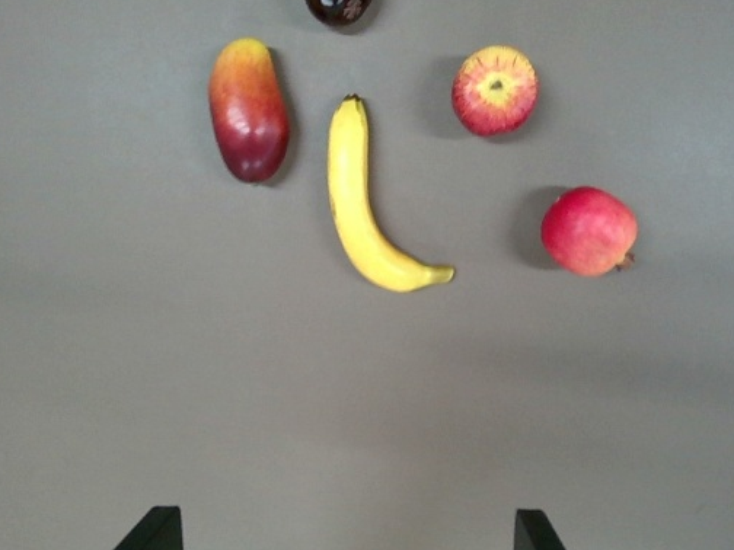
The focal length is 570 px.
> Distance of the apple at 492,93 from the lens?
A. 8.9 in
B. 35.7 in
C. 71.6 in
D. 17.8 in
D
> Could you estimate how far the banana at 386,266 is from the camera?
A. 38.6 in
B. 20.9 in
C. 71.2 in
B
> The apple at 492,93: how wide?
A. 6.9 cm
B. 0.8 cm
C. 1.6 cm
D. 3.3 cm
A
